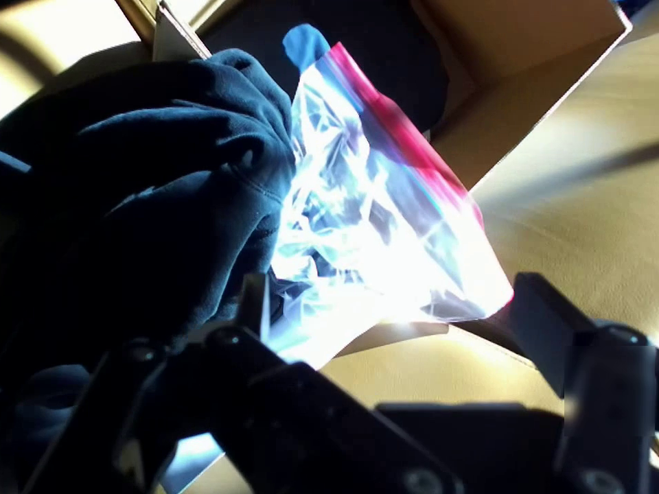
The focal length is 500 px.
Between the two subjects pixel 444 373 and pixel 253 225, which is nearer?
pixel 253 225

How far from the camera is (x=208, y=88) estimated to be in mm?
387

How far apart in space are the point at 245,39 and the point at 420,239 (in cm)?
36.3

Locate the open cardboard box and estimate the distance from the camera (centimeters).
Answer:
(530,40), 66.2 centimeters

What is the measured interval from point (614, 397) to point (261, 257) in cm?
26.5

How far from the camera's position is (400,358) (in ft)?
1.316

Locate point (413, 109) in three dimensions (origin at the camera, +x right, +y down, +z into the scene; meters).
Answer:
(0.115, -0.189, 0.701)

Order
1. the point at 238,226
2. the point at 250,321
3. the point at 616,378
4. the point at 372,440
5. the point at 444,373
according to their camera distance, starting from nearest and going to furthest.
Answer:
the point at 372,440
the point at 616,378
the point at 250,321
the point at 238,226
the point at 444,373

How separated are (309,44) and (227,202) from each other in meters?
0.370

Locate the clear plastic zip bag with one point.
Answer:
(373, 226)

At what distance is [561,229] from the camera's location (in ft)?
1.581

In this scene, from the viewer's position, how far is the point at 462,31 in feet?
2.405

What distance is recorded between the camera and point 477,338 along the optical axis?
1.386ft

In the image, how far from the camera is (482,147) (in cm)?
56.0

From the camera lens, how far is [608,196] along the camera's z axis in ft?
1.602

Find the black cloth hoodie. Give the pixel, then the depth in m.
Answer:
(154, 200), 0.332 m

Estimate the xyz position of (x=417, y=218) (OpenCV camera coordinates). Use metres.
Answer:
(0.074, -0.024, 0.433)

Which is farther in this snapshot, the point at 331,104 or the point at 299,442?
the point at 331,104

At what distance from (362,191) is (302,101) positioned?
9.4 centimetres

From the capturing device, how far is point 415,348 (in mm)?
411
